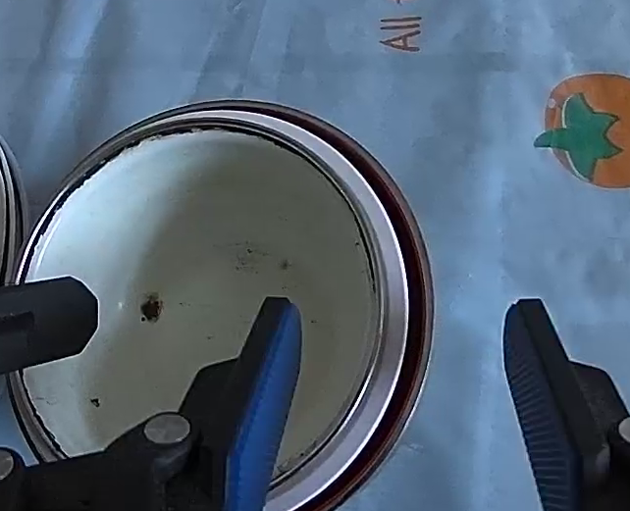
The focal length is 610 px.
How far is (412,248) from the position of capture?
0.141m

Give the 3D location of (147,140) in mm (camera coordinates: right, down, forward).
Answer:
(-48, -31, 166)

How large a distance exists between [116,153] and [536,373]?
4.98 inches

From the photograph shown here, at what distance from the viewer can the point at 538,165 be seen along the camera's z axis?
0.703 feet

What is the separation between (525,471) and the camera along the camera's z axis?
180mm

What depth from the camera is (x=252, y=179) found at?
0.550ft

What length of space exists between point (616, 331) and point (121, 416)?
0.526 ft

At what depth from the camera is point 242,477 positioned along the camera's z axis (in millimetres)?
80

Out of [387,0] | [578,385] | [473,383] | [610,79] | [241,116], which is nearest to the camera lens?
[578,385]

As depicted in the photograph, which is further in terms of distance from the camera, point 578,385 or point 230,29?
point 230,29

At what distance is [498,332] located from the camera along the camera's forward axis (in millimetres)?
197

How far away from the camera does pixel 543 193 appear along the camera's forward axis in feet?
0.690

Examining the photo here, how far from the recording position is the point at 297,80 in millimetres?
252

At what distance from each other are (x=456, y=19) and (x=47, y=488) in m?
0.241

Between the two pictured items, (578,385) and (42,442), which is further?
(42,442)

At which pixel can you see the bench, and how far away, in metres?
[589,269], 0.196 metres

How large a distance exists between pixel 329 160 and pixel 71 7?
24.3 centimetres

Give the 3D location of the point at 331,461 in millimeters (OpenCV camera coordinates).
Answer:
(3, 46, 130)
